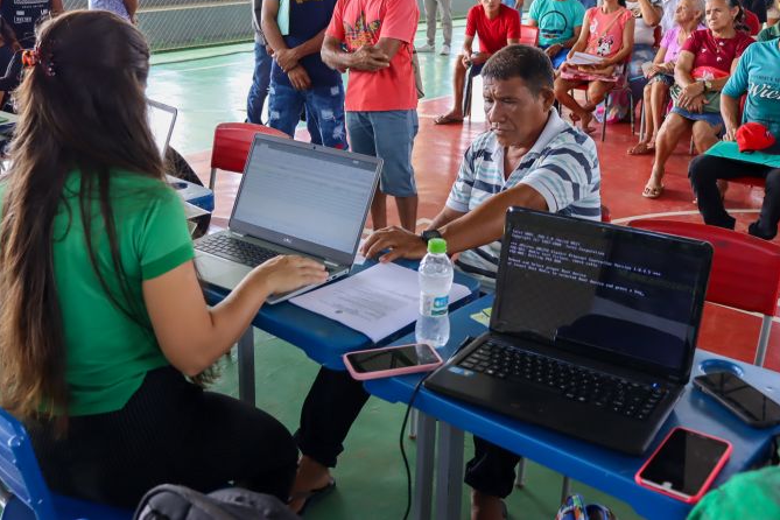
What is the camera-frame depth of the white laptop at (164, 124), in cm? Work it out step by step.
Edges: (173, 106), (161, 155)
Actual span across the view ≈ 17.2 cm
Span in pixels = √((173 − 161)² + (155 − 106)²) = 50 px
Focal length ≈ 820 px
Distance = focal length × actual span ÷ span in pixels = 820 × 17.2 ÷ 50 = 282.1 cm
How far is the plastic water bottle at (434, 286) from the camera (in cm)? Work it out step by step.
Edges: (437, 237), (432, 347)
Actual span across the view ≈ 22.8 cm
Span in pixels = √((437 − 432)² + (347 − 237)²) = 110 px
Distance = focal length × actual span ÷ span in pixels = 820 × 22.8 ÷ 110 = 170.0 cm
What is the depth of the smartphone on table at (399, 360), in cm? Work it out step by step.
Edges: (346, 368), (439, 355)
Actual span across the view ≈ 17.9 cm
Span in pixels = √((439 − 346)² + (368 − 355)²) = 94 px
Distance = focal length × actual span ÷ span in pixels = 820 × 17.9 ÷ 94 = 156.1 cm
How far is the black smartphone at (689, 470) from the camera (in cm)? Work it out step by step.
Edges: (704, 433), (663, 494)
Actual span across the view ≈ 11.0 cm
Span in pixels = √((704 − 663)² + (494 − 433)²) = 73 px
Distance = focal length × actual span ÷ span in pixels = 820 × 11.0 ÷ 73 = 123.6 cm
